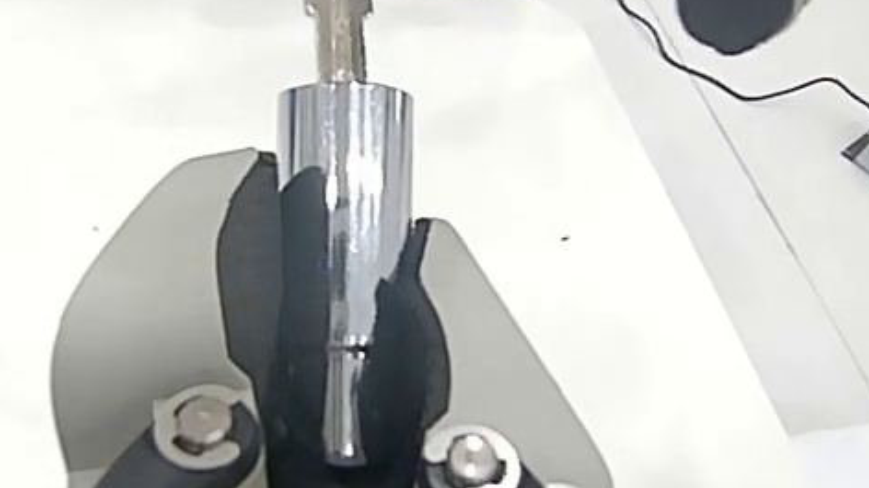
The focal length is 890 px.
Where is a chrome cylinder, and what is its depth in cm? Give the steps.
Pixel: (348, 131)
Opposite edges: (345, 80), (345, 463)
Size in pixels = 463 - 80 = 383 px
True size ≈ 4.9 cm
Distance from the camera = focal length · true size / size in pixels = 890 · 4.9 / 383 = 11.4 cm
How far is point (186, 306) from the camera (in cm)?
10.1
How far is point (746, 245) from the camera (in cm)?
146.0
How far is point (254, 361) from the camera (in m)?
0.106
